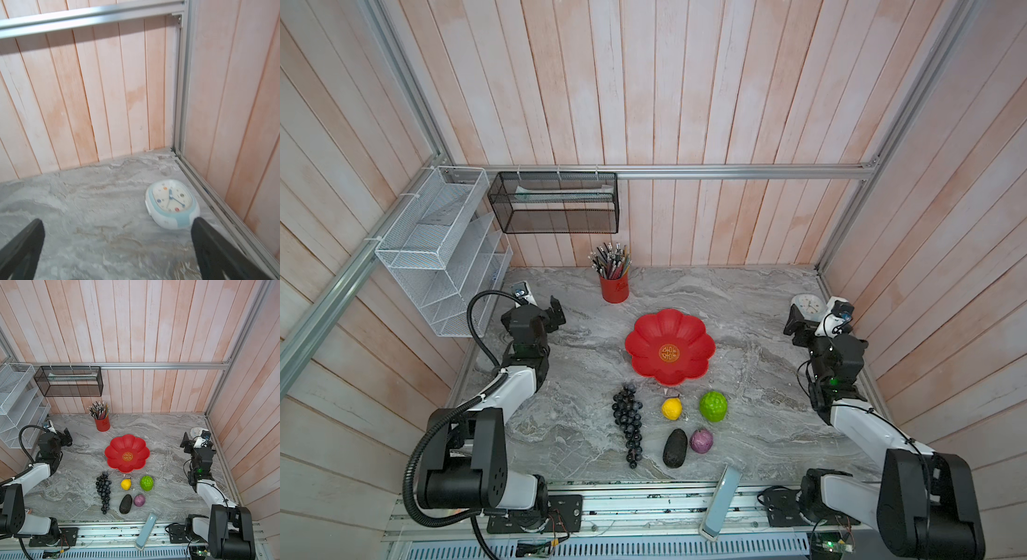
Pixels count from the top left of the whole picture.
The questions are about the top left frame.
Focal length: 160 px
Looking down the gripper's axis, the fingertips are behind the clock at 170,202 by 16.1cm.
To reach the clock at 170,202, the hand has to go right.
